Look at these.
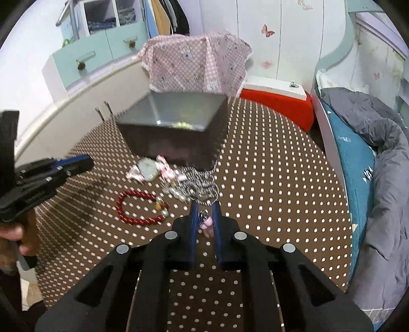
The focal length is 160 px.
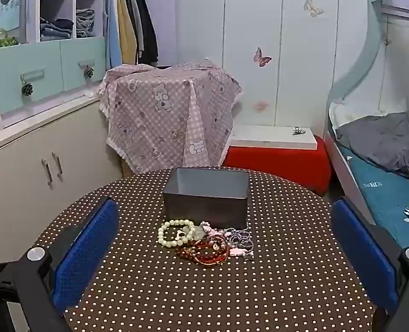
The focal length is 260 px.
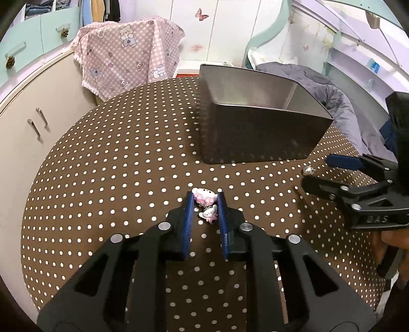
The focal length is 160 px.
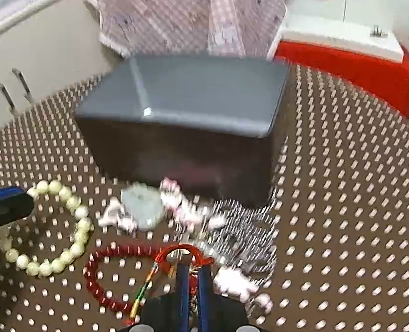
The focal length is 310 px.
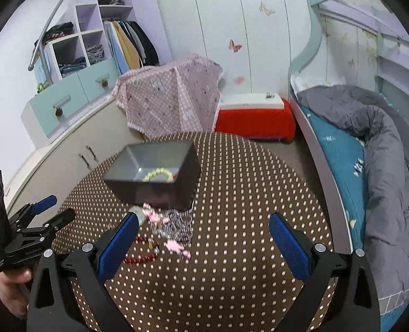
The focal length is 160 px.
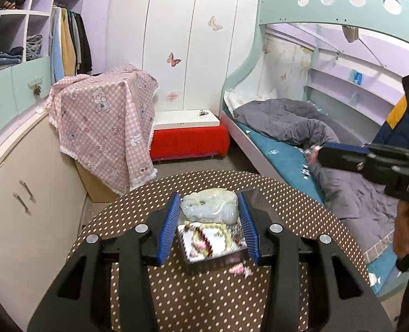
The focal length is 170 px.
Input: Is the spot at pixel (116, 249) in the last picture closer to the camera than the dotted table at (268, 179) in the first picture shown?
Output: yep
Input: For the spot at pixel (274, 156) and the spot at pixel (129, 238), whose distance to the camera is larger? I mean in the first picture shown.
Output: spot at pixel (274, 156)
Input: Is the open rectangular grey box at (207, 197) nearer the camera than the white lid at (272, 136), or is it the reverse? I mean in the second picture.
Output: open rectangular grey box
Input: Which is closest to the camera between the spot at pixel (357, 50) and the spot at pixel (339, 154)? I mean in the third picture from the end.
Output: spot at pixel (339, 154)
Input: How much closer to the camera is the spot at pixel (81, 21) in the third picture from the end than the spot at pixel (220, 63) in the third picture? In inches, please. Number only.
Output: 16.6
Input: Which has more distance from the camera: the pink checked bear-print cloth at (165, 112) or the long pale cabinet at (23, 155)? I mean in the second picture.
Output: pink checked bear-print cloth
